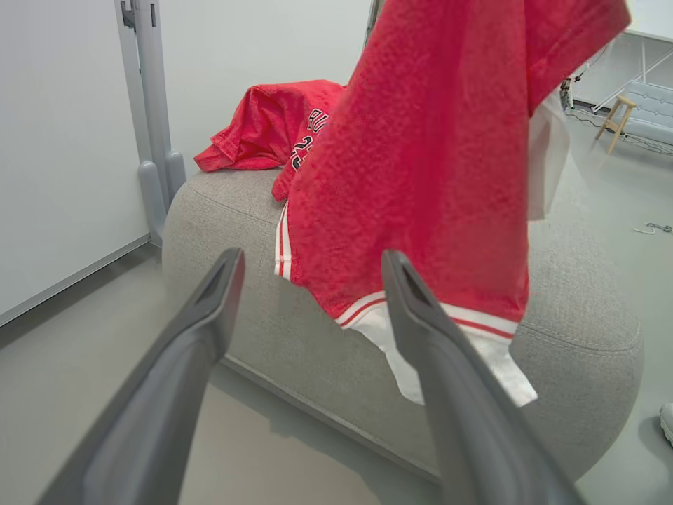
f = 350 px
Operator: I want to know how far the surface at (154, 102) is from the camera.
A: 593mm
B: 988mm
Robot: A: 593mm
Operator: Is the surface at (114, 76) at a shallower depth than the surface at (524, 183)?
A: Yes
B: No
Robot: B: No
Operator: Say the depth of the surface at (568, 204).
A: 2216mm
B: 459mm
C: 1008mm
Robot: B: 459mm
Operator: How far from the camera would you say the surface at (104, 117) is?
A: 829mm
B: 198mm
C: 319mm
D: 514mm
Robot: D: 514mm
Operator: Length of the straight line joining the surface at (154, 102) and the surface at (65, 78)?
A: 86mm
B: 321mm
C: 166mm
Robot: C: 166mm
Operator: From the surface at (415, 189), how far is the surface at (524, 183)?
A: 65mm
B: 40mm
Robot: A: 65mm
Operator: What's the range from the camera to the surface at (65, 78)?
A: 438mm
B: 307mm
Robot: A: 438mm
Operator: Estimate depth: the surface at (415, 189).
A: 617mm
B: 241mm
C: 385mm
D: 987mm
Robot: B: 241mm
